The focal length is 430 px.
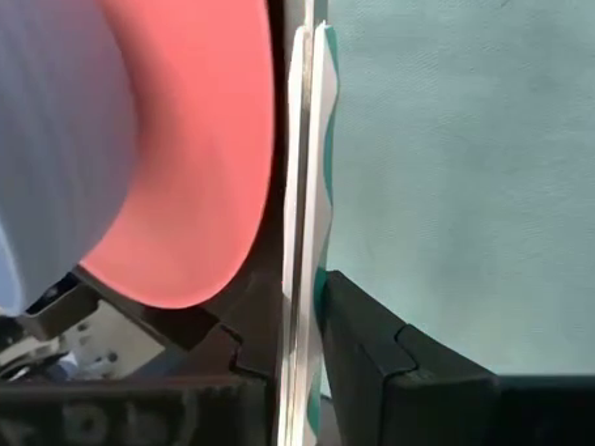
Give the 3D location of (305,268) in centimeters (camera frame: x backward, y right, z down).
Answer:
(-9.1, 0.2, 1.0)

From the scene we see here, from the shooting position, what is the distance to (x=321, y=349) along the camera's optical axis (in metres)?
0.10

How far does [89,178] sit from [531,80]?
0.13 metres

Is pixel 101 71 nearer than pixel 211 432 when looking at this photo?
No

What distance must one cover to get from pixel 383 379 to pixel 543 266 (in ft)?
0.20

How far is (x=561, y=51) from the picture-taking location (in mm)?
83

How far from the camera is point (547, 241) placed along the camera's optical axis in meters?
0.10

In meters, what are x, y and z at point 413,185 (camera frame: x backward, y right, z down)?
(-0.113, 0.030, -0.010)

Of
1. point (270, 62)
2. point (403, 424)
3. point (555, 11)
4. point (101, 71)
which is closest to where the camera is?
point (403, 424)

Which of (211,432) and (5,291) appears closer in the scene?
(211,432)

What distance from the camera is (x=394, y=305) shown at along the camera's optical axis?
5.37 inches

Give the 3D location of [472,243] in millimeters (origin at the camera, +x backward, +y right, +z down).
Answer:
(-111, 44, 5)

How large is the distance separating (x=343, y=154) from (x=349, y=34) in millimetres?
32

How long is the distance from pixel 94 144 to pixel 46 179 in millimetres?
23

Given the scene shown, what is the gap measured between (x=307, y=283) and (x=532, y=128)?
57mm

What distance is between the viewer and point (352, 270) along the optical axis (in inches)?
5.54

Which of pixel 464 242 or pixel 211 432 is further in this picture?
pixel 464 242

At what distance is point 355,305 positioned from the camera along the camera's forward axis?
0.278 feet

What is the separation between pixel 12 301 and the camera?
13.9 centimetres

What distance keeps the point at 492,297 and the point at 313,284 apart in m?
0.05

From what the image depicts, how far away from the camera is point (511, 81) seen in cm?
8.9

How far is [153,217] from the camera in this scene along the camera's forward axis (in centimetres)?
19.8

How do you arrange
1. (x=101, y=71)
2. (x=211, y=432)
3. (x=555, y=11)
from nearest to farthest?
(x=211, y=432), (x=555, y=11), (x=101, y=71)
